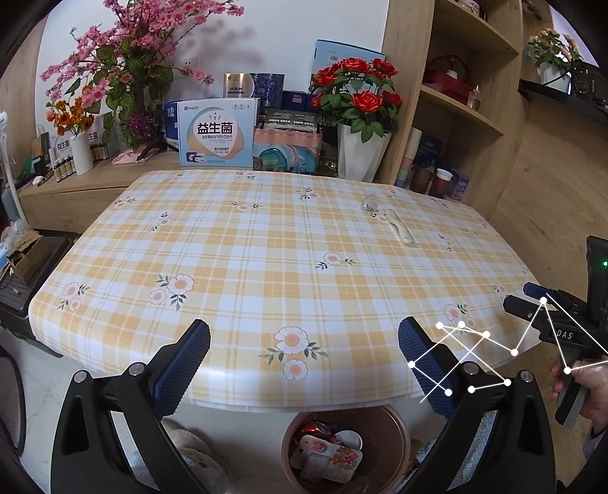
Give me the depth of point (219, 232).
398mm.
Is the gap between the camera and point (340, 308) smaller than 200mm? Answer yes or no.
No.
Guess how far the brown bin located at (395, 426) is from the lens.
366mm.
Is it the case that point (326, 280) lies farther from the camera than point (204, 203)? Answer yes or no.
No.
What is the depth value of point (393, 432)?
372mm.
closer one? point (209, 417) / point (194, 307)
Point (194, 307).
